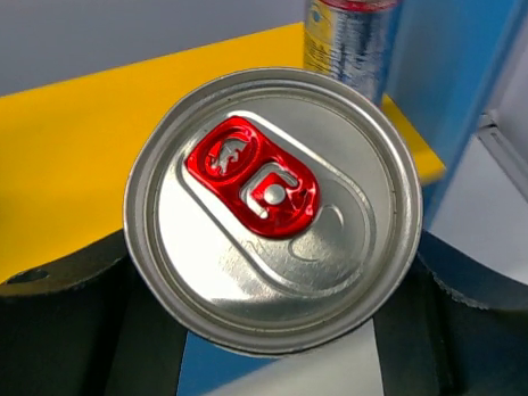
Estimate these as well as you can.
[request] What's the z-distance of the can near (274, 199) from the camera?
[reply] The can near (274, 199) sits about 8.2 centimeters away.
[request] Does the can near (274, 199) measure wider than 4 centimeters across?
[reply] yes
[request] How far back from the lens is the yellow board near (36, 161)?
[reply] 30.8 centimeters from the camera.
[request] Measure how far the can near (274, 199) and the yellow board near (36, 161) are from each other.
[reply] They're about 28.9 centimeters apart.
